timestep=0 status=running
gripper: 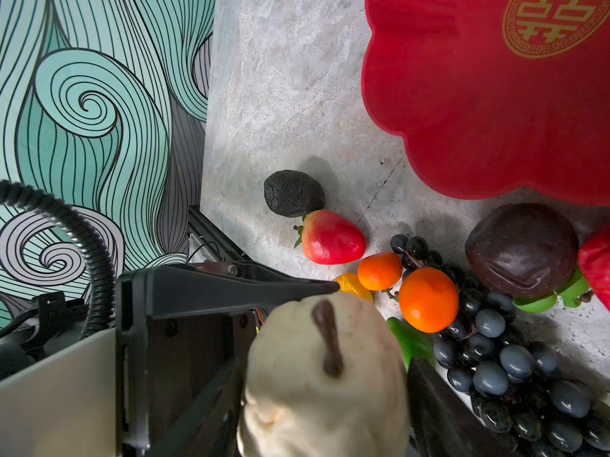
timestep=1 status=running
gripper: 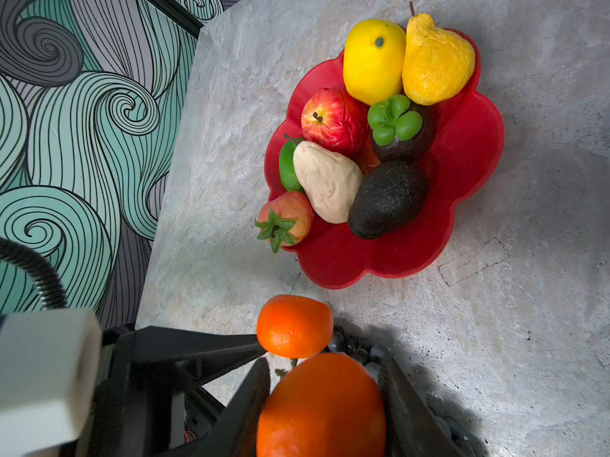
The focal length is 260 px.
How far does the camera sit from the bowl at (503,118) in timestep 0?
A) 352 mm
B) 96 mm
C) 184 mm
C) 184 mm
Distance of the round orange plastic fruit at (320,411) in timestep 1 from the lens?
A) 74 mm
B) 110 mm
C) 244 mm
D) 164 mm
A) 74 mm
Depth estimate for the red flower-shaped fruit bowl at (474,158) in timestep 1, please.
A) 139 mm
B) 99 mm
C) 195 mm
C) 195 mm
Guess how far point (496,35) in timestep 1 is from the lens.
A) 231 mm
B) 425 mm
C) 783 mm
A) 231 mm
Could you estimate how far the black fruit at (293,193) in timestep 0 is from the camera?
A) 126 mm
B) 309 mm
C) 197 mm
B) 309 mm
